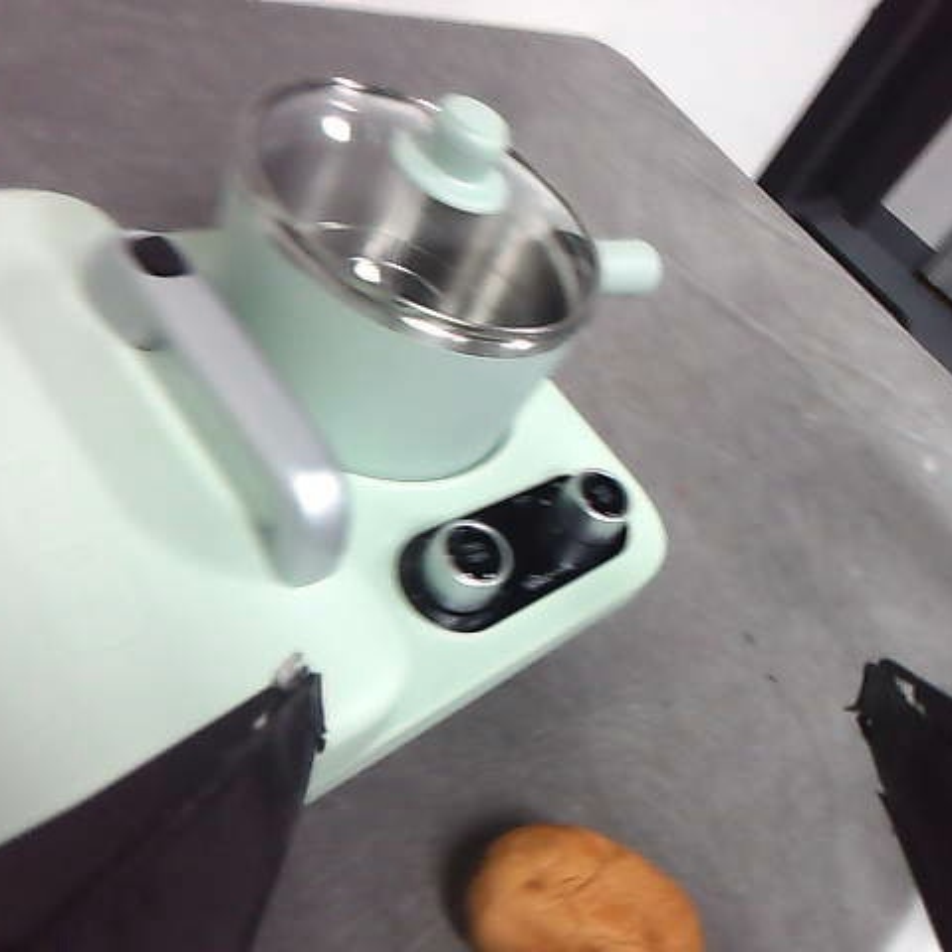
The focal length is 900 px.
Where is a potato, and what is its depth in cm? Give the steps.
Pixel: (584, 895)
Edge pixels: (469, 887), (681, 887)
Span in pixels = 681 - 469 = 212 px
Actual span ~ 8.8 cm
Depth = focal length * actual span / span in pixels = 900 * 8.8 / 212 = 37.4 cm
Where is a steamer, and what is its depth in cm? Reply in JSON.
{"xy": [411, 338], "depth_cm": 32.9}
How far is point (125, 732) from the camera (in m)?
0.247
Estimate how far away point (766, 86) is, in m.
1.456
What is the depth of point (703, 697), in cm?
48.2
